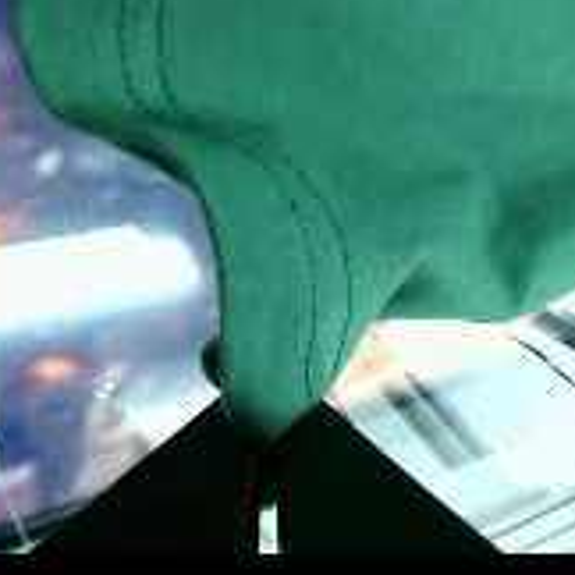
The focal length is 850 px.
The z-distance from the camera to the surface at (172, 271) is 21.9 centimetres.
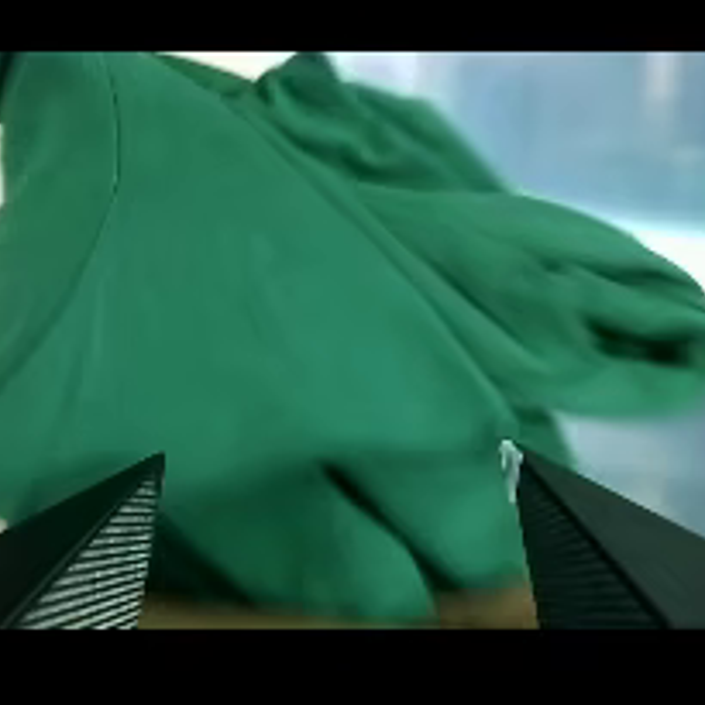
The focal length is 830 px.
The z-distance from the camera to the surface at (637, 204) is 32.1 centimetres.
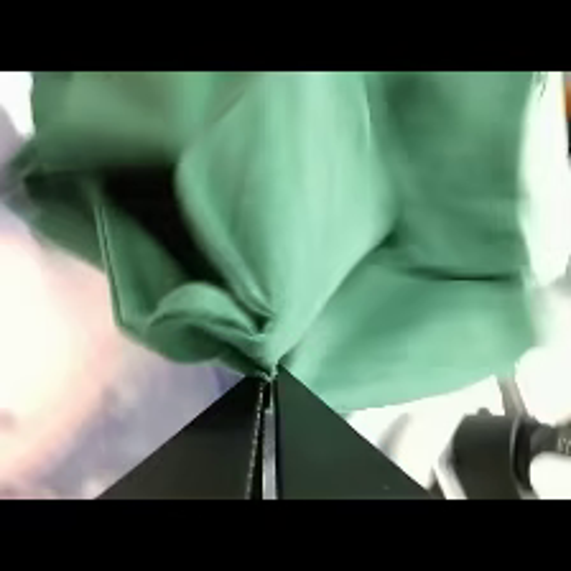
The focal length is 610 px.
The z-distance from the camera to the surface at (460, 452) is 69.9 centimetres.
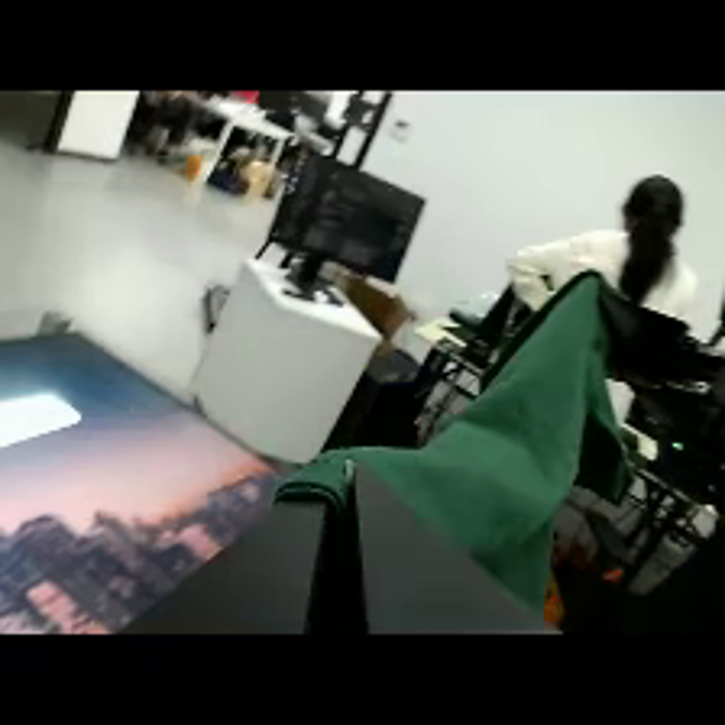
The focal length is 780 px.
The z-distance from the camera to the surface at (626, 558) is 232.7 centimetres.
